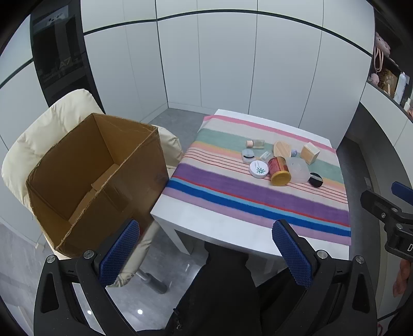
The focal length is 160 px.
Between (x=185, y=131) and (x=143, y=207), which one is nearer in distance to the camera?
(x=143, y=207)

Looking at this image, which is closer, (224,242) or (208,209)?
(224,242)

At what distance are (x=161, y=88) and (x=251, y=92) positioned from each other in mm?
903

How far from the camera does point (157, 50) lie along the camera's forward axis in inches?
43.53

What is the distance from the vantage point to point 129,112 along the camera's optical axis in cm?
118.7

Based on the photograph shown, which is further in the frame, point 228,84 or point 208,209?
point 228,84

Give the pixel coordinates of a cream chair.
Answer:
(39, 134)

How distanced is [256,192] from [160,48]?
5.070 ft

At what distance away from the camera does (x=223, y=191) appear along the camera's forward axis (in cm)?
39.8

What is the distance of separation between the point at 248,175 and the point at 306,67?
1.034m

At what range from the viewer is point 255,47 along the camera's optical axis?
0.838 meters

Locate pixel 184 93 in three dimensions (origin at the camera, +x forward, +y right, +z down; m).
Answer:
(1.435, -0.210, -0.812)

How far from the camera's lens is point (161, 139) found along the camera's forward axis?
1.519ft

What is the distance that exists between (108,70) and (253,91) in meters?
1.146

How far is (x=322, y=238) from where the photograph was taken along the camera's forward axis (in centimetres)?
29.4

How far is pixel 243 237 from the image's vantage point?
32.0 centimetres

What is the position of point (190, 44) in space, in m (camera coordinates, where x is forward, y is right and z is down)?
(1.001, -0.127, -1.105)

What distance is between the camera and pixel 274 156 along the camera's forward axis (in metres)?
0.458
